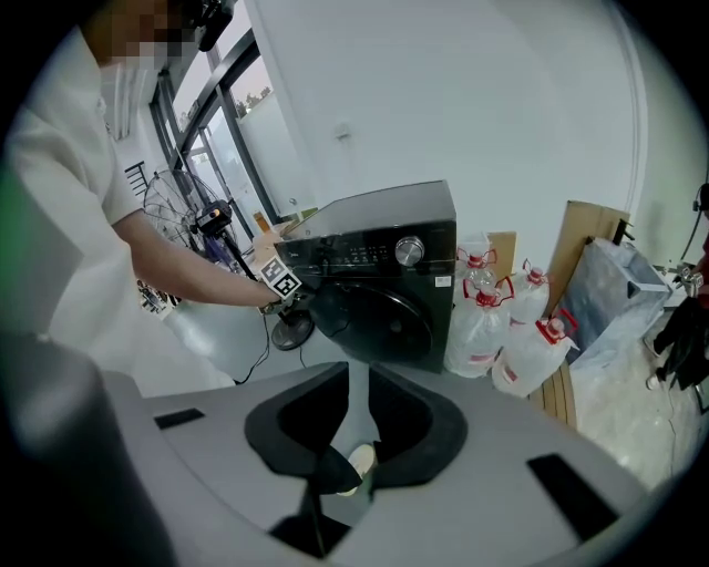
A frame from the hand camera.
(1) Find the distance between the machine @ column 382, row 260 and the camera. Roughly is fine. Say it as you would aloud.
Solution: forty-one centimetres
(2) Find the distance between the point at column 218, row 299 and the camera. Roughly is fine. Say it as you would aloud.
Solution: thirty-three centimetres
(3) Find the distance between the point at column 460, row 270 and the camera. Roughly is fine. Say it as you would aloud.
Solution: seventy centimetres
(4) Find the distance between the door @ column 376, row 316 and the camera. Roughly is fine. Say it as you would aloud.
Solution: fifty-one centimetres
(5) Find the distance between the point at column 275, row 348 and the camera. Roughly is fine. Say it as you would aloud.
Solution: one hundred twenty-eight centimetres
(6) Find the distance between the point at column 213, row 279 and the camera. Roughly is fine. Say it as you would aloud.
Solution: thirty-one centimetres
(7) Find the distance between the point at column 417, row 132 and the camera. Roughly is fine. Say it as you would aloud.
Solution: sixty-nine centimetres
(8) Range to the point at column 226, row 219? Roughly is fine. Say it as you would aloud.
Solution: seventy-six centimetres
